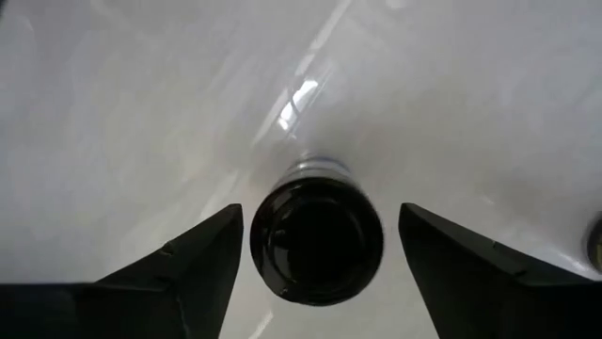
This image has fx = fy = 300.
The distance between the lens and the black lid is 10 centimeters.
